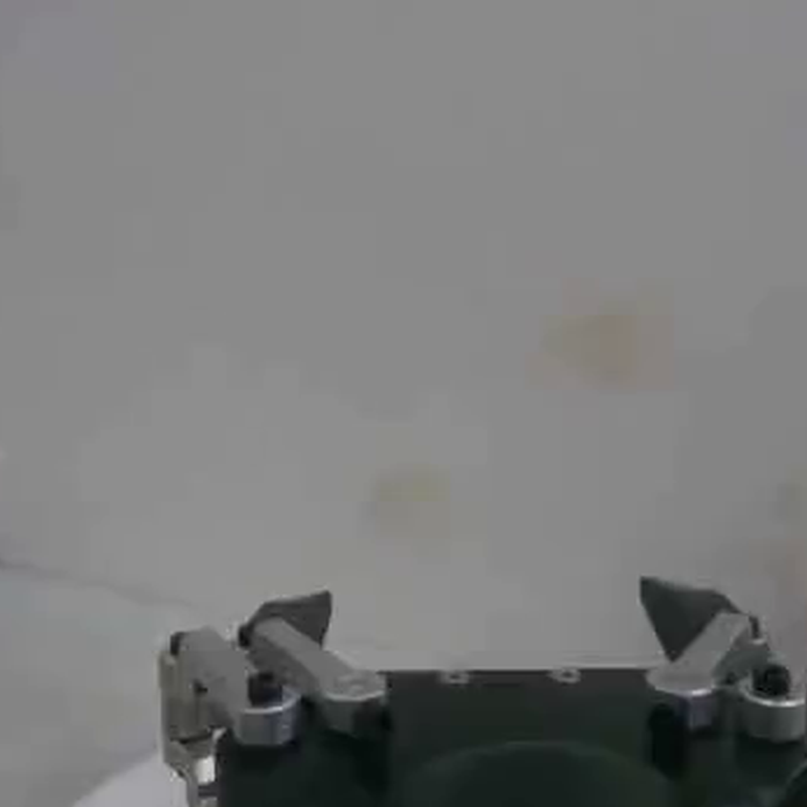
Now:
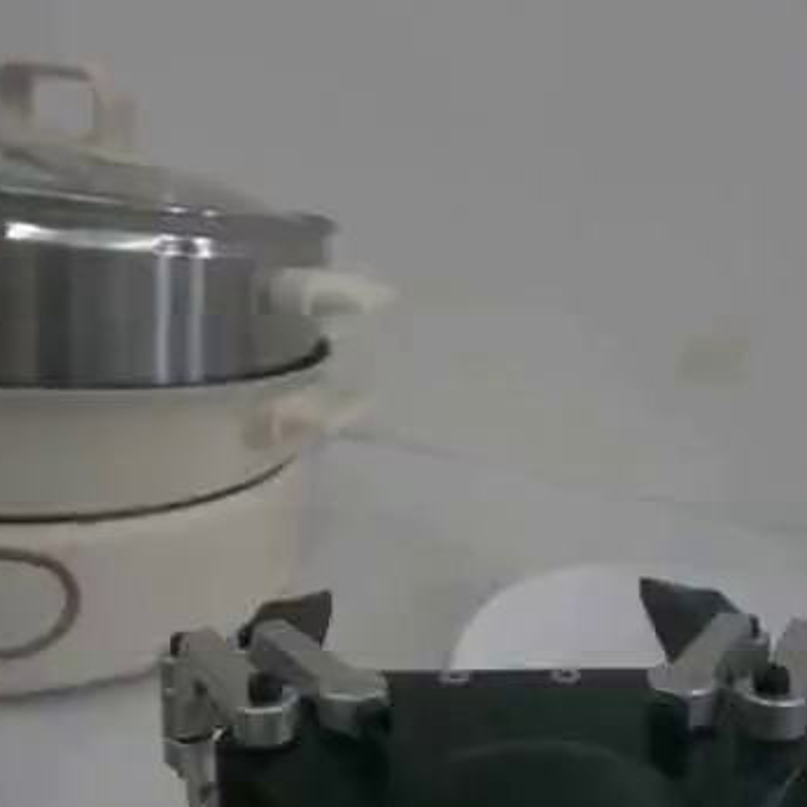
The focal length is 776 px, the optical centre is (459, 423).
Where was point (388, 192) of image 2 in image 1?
[75, 316]
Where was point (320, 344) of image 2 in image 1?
out of view
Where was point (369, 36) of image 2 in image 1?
[61, 158]
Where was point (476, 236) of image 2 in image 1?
[168, 369]
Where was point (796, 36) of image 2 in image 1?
[473, 211]
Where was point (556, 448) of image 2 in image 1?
[247, 587]
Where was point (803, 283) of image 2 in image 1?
[483, 434]
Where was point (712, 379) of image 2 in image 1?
[401, 521]
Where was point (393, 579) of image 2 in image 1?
[4, 762]
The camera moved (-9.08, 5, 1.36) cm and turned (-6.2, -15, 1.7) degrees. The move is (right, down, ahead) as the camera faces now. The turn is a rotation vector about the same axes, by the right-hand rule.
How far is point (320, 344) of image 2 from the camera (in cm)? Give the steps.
In image 1: out of view, so can't triangulate
Depth ≈ 42.9 cm
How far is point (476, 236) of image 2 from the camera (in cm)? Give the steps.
In image 1: (168, 369)
Lens distortion: small
With the camera's turn undone = (168, 369) rotated by (6.2, 15, -1.7) degrees = (379, 294)
Shift in x = 379 - 476 = -97 px
Pixels from centre = 379 - 459 = -80 px
Depth = (focal length * move right - pixels from centre * move ahead) / shift = (776 * (-9.08) - (-80) * 1.36) / (-97) = (-7046.08 - (-108.8)) / (-97) = -6937.28 / (-97) = 71.5 cm
